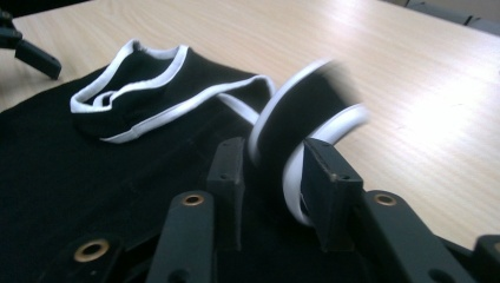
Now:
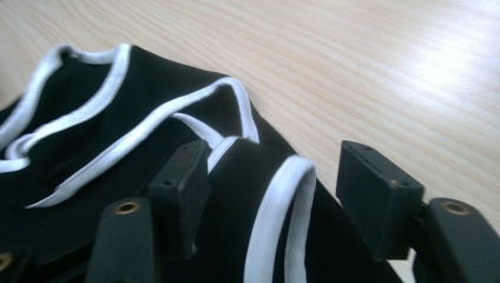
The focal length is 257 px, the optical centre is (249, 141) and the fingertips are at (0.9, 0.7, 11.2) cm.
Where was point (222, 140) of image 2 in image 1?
[257, 118]
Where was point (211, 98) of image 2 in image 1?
[247, 87]
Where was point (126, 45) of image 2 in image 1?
[184, 46]
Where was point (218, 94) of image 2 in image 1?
[253, 85]
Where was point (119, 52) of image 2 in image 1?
[179, 50]
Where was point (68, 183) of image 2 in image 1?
[139, 126]
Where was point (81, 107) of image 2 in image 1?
[152, 79]
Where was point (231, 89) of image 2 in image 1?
[264, 82]
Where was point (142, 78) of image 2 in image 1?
[195, 68]
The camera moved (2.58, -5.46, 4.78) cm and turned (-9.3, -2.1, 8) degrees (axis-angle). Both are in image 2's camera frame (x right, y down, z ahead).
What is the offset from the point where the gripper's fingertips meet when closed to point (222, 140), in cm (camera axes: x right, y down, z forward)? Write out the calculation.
In image 1: (257, 118)
Lens distortion: small
Without the rotation = (257, 118) rotated by (9.3, 2.1, -8) degrees = (260, 73)
Parallax in y = 73 - 140 = -67 px
Pixels from centre = 73 - 141 = -68 px
Depth = (focal length * move down - pixels from centre * move ahead) / parallax = (257 * (-5.46) - (-68) * 4.78) / (-67) = (-1403.22 - (-325.04)) / (-67) = -1078.18 / (-67) = 16.1 cm
Right of the camera = (x - centre x) * depth / focal length = (222 - 249) * 16.1 / 257 = -1.7 cm
Down from the camera = (y - centre y) * depth / focal length = (140 - 141) * 16.1 / 257 = -0.1 cm
From the fingertips = (right, down, depth) - fingertips = (-1.7, -0.1, 16.1) - (0.9, 0.7, 11.2) = (-2.6, -0.8, 4.9) cm
Would the fingertips close on that exact spot? no
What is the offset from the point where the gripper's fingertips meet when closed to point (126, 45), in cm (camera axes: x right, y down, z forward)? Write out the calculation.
In image 1: (184, 46)
Lens distortion: small
Without the rotation = (184, 46) rotated by (9.3, 2.1, -8) degrees = (173, 7)
Parallax in x = 173 - 126 = 47 px
Pixels from centre = 173 - 249 = -76 px
Depth = (focal length * move right - pixels from centre * move ahead) / parallax = (257 * 2.58 - (-76) * 4.78) / 47 = (663.06 - (-363.28)) / 47 = 1026.34 / 47 = 21.8 cm
Right of the camera = (x - centre x) * depth / focal length = (126 - 249) * 21.8 / 257 = -10.4 cm
Down from the camera = (y - centre y) * depth / focal length = (45 - 141) * 21.8 / 257 = -8.1 cm
From the fingertips = (right, down, depth) - fingertips = (-10.4, -8.1, 21.8) - (0.9, 0.7, 11.2) = (-11.3, -8.8, 10.6) cm
Would the fingertips close on that exact spot? no
